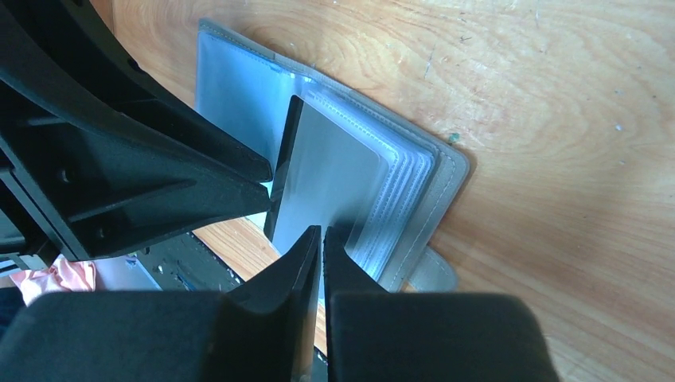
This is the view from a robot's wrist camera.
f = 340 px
### The pale plastic credit card at <326, 171> from pixel <158, 129>, distance? Round it. Reply in plain English.
Just about 8 centimeters.

### How far is pixel <503, 180> from pixel <659, 206>? Round it. Reply in plain English.
Roughly 4 centimeters.

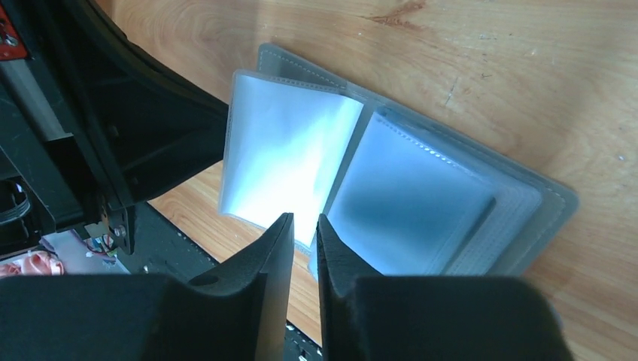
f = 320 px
### Pixel <206, 59> from the open holder at <421, 203>, distance? Round it. Reply in plain English.
Just about 17 centimeters.

### How far is pixel <338, 263> from pixel <264, 217>? Round it. Reply in plain English.
Roughly 10 centimeters.

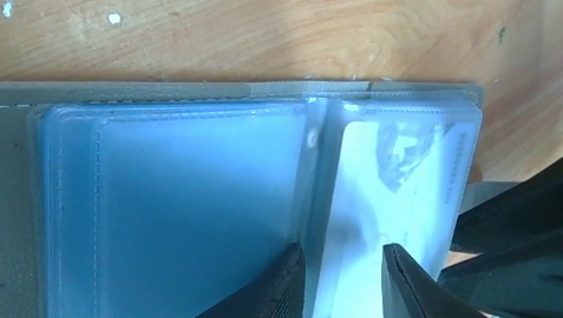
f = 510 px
### Pixel <257, 316> from the pale credit card at <388, 194>, distance? Round it. Reply in plain English.
Just about 8 centimeters.

### How far is pixel <60, 103> from pixel <549, 196>? Round it. Reply in plain English.
Roughly 15 centimeters.

